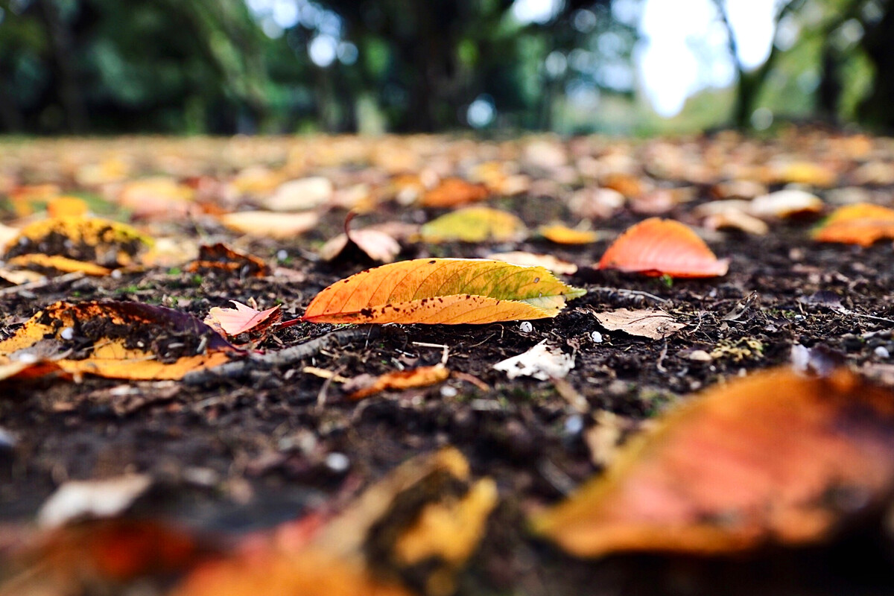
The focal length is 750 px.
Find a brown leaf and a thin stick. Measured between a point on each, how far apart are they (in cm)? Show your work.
Brown leaf: pixel (398, 381), depth ≈ 20.4 cm
Thin stick: pixel (274, 357), depth ≈ 21.7 cm
Gap across the image ≈ 3.7 cm
Depth gap = 21.7 - 20.4 = 1.3 cm
Total distance = sqrt(gap across the image^2 + depth gap^2) = sqrt(3.7^2 + 1.3^2) = 3.9 cm
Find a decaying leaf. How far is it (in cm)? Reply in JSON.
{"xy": [442, 293], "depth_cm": 23.1}
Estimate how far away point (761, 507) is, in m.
0.139
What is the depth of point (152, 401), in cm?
19.5
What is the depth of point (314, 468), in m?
0.170
